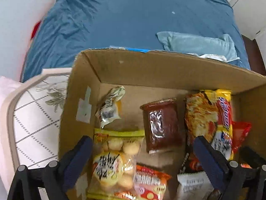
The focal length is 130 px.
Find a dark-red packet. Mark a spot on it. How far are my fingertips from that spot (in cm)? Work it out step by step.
Where the fingertips would meet: at (141, 132), depth ≈ 13.1 cm
Dark-red packet: at (160, 124), depth ≈ 21.9 cm
Forward = object depth − fingertip depth = 21.9 − 13.1 = 8.8 cm
Right of the fingertips ≈ 3.3 cm
Down from the fingertips ≈ 1.0 cm
Distance = √(forward² + right² + down²) = √(8.8² + 3.3² + 1.0²) = 9.5 cm
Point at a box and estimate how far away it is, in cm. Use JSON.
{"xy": [162, 67], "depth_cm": 16.9}
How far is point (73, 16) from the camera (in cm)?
60.0
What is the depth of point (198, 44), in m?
0.578
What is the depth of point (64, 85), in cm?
22.4
